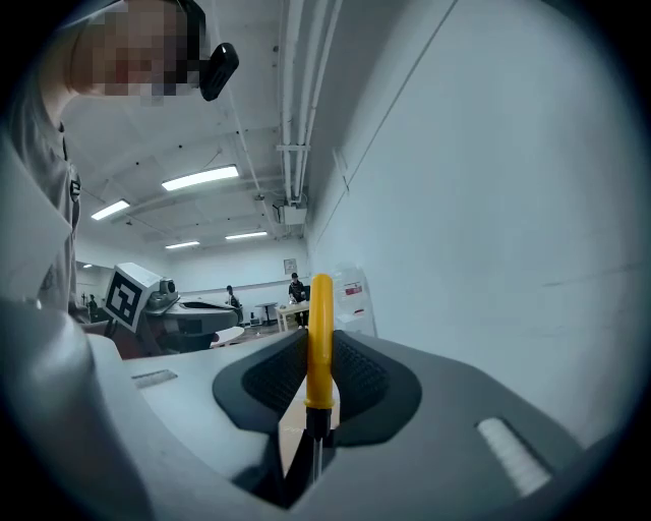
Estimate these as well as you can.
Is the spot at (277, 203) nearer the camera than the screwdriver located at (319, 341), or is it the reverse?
The screwdriver located at (319, 341).
